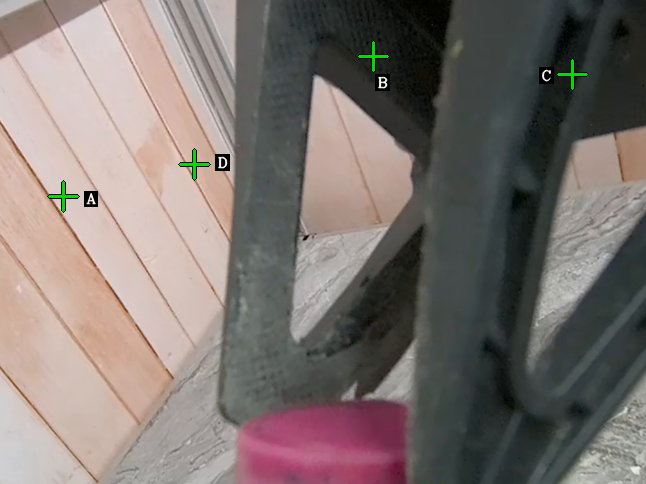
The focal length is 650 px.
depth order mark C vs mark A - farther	mark A
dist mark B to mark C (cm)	6.5
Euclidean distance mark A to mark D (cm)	17.8
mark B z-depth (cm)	12.2
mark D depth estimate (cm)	78.1
